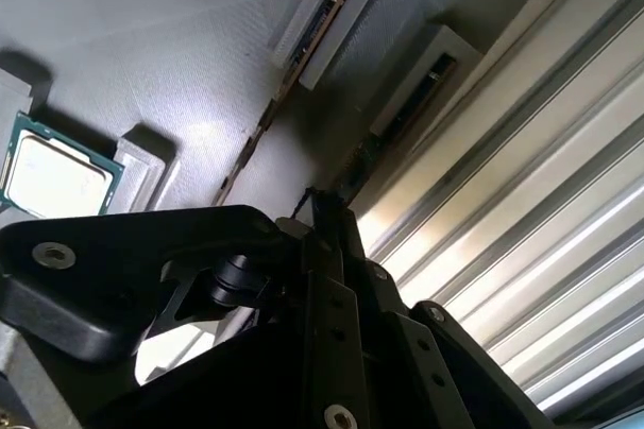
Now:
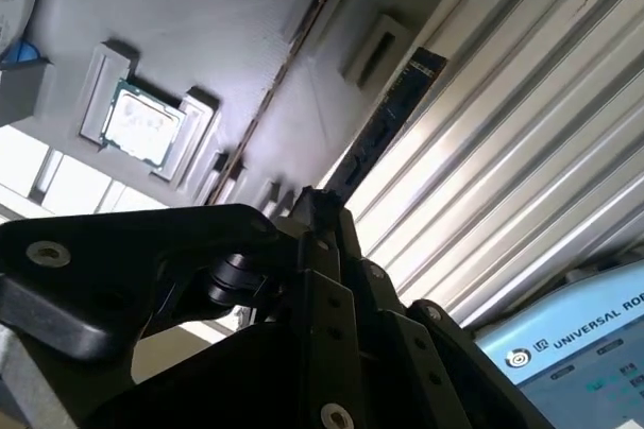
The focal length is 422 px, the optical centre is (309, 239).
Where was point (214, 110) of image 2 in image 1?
[167, 162]
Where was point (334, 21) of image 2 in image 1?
[355, 32]
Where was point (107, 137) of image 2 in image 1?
[7, 197]
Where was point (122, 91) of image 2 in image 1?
[23, 132]
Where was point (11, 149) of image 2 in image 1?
out of view
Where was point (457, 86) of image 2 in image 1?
[532, 132]
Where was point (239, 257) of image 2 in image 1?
moved
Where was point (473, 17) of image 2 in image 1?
[569, 31]
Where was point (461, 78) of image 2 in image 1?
[540, 120]
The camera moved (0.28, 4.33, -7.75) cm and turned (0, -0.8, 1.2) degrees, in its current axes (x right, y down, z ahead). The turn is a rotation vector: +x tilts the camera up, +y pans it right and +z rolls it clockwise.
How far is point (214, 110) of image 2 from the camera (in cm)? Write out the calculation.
Match in image 1: (167, 162)
Lens distortion: small
Corrected for the turn = (167, 162) rotated by (0, 0.8, -1.2) degrees = (172, 165)
Shift in y = 165 - 110 = 55 px
Pixels from centre = 165 - 239 = -74 px
Depth = (focal length * move down - pixels from centre * move ahead) / shift = (422 * 4.33 - (-74) * (-7.75)) / 55 = (1827.26 - 573.5) / 55 = 1253.76 / 55 = 22.8 cm
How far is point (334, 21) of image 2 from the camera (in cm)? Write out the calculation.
Match in image 1: (355, 32)
Lens distortion: small
Corrected for the turn = (355, 32) rotated by (0, 0.8, -1.2) degrees = (357, 31)
Shift in x = 357 - 334 = 23 px
Pixels from centre = 357 - 309 = 48 px
Depth = (focal length * move right - pixels from centre * move ahead) / shift = (422 * 0.28 - 48 * (-7.75)) / 23 = (118.16 - (-372)) / 23 = 490.16 / 23 = 21.3 cm
